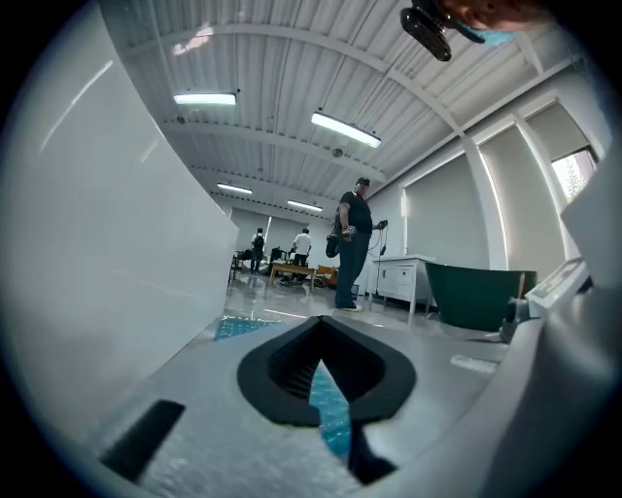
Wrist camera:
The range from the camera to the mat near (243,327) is sixty-nine centimetres.
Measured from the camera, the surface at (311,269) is two hundred eighty centimetres away.
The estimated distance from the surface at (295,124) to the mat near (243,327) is three hundred seventeen centimetres.
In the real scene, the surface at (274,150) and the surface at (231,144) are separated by one hundred six centimetres, point to point.
